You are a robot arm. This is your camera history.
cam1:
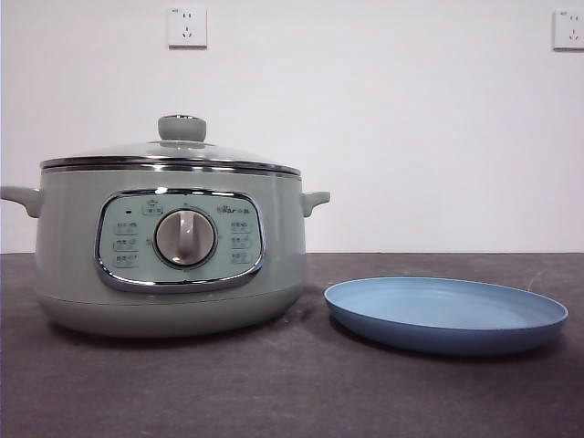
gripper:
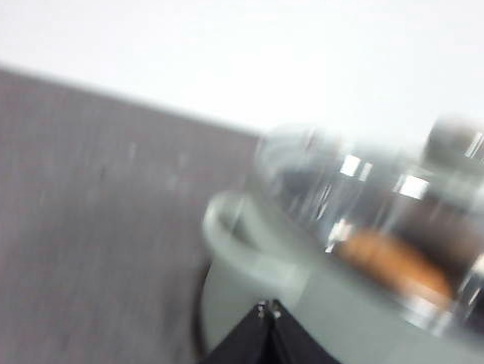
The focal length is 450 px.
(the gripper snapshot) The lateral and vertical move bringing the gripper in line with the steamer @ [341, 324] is 3.7 centimeters to the right and 5.8 centimeters down.
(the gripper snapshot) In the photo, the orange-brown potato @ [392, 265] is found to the right of the gripper.
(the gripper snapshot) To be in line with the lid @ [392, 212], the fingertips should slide 10.0 centimeters to the right.
